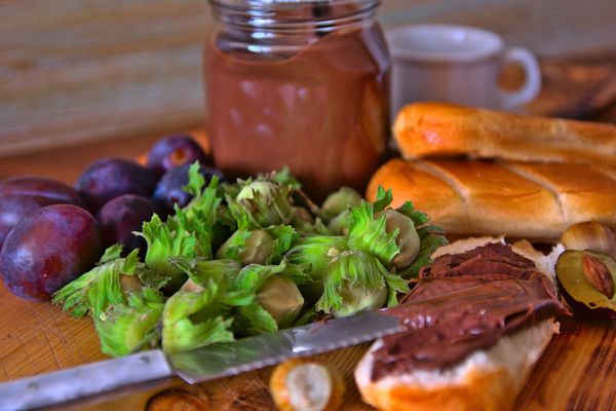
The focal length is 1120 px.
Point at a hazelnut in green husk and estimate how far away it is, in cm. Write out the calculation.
Position in the image: (358, 285)
Edge pixels: (324, 288), (405, 281)
Span in pixels = sqrt((405 - 324)**2 + (288 - 281)**2) = 81 px
Actual span ~ 3.3 cm
Depth = focal length * actual span / span in pixels = 1120 * 3.3 / 81 = 45.6 cm
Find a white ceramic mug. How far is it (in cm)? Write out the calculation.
Position in the image: (457, 66)
Edge pixels: (391, 58), (539, 80)
Span in pixels = sqrt((539 - 391)**2 + (80 - 58)**2) = 150 px
Actual span ~ 8.8 cm
Depth = focal length * actual span / span in pixels = 1120 * 8.8 / 150 = 65.7 cm
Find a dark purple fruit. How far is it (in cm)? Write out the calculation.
Position in the image: (113, 181)
Edge pixels: (75, 187), (155, 176)
Span in pixels = sqrt((155 - 75)**2 + (187 - 176)**2) = 81 px
Actual span ~ 4.0 cm
Depth = focal length * actual span / span in pixels = 1120 * 4.0 / 81 = 55.3 cm
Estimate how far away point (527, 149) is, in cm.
56.5
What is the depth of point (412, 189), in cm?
53.5
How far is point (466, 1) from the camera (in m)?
0.866
